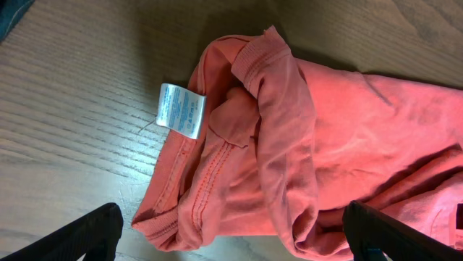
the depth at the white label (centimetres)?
16.6 cm
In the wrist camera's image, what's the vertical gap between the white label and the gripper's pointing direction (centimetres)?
1.2 cm up
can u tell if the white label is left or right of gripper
Left
